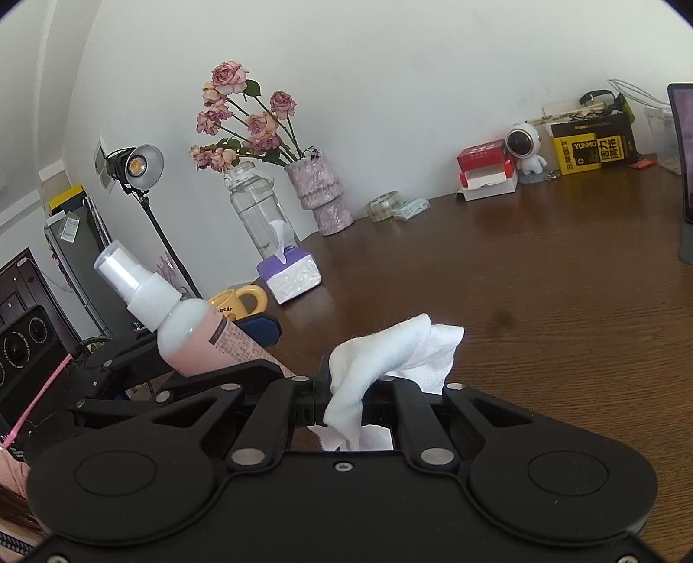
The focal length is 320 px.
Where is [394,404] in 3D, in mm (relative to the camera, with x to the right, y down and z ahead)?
(15, 34, 86)

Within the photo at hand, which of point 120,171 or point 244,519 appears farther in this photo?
point 120,171

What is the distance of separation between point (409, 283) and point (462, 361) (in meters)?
0.195

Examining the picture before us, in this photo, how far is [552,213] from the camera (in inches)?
16.89

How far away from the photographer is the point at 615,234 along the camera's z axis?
0.987 feet

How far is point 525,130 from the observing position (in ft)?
1.742

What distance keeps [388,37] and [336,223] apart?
0.529m

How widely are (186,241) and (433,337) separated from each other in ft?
5.511

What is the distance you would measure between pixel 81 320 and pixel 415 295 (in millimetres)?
4186

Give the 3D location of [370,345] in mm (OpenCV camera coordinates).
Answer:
(10, 21, 109)

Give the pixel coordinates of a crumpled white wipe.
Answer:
(390, 355)

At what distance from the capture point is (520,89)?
1.740 ft

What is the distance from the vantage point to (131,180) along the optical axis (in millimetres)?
998

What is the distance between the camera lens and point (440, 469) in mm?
51

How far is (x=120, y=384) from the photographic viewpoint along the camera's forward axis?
0.146m

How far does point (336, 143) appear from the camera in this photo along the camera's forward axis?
84.9 centimetres

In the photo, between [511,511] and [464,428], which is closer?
[511,511]

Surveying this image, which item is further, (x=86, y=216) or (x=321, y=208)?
(x=86, y=216)
